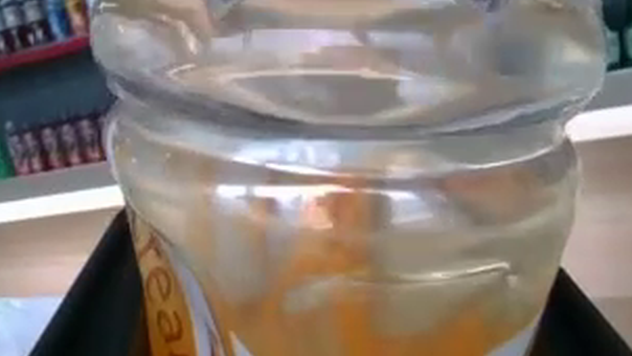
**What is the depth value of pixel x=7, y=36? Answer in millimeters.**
2166 millimeters

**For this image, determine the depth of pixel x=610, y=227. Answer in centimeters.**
56.9 centimeters

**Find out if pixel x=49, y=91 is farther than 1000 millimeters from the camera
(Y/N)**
Y

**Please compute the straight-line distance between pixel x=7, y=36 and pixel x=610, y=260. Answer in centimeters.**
206.9 centimeters

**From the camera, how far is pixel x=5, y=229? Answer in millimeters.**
757 millimeters

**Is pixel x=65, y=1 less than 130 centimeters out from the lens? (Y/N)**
N

